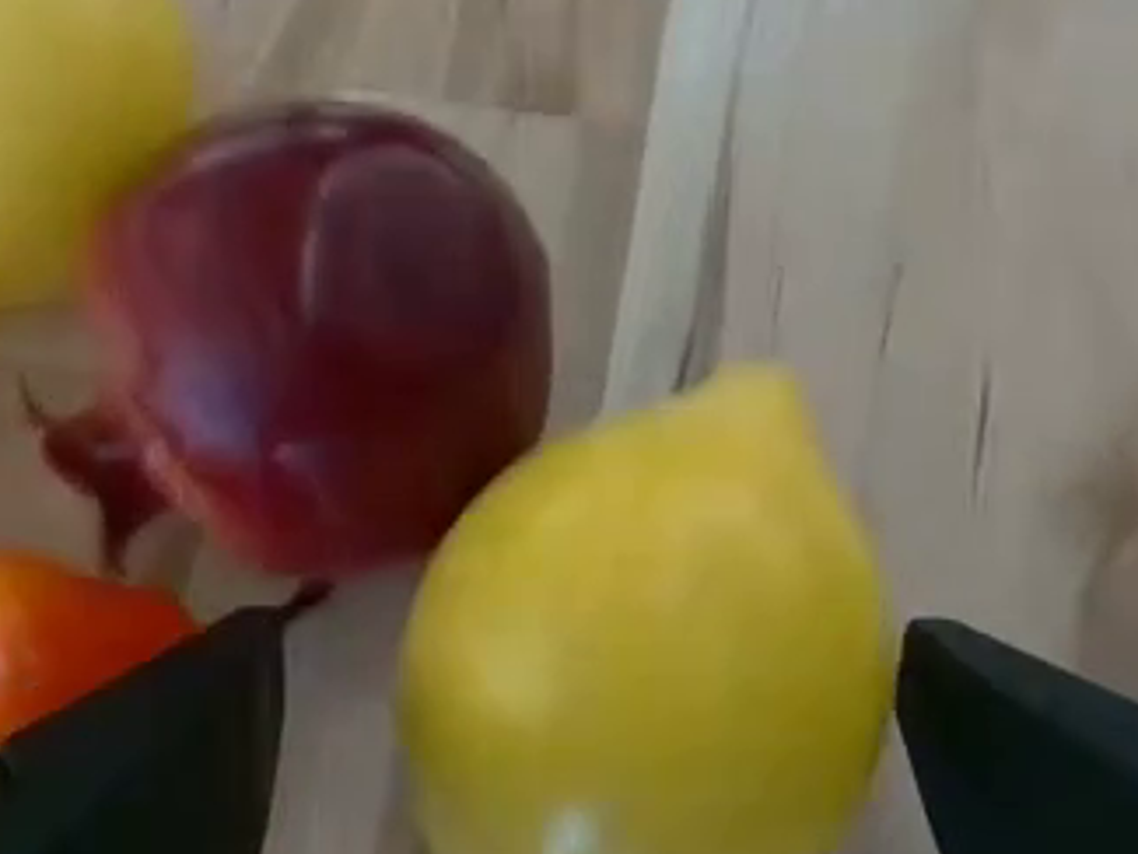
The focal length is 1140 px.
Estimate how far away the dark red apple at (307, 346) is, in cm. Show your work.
True size ≈ 4.5 cm
Opposite edges: (161, 493), (487, 166)
Size in the image = √((487 − 161)² + (493 − 166)²) = 462 px
Distance = focal length × true size ÷ size in the image = 1140 × 4.5 ÷ 462 = 11.1 cm
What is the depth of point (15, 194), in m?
0.123
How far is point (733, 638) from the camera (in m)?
0.091
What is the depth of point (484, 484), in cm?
11.2
